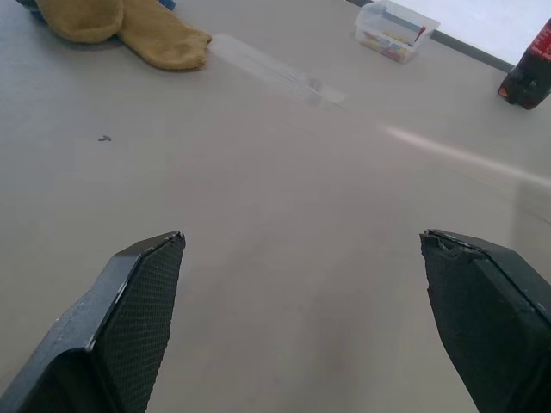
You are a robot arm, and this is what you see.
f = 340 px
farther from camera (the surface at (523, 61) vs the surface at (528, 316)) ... the surface at (523, 61)
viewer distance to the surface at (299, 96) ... 35.2 centimeters
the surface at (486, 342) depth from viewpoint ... 6.7 centimeters
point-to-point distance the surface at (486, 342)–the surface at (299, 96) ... 31.8 centimeters
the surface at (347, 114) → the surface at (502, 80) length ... 37.6 centimeters
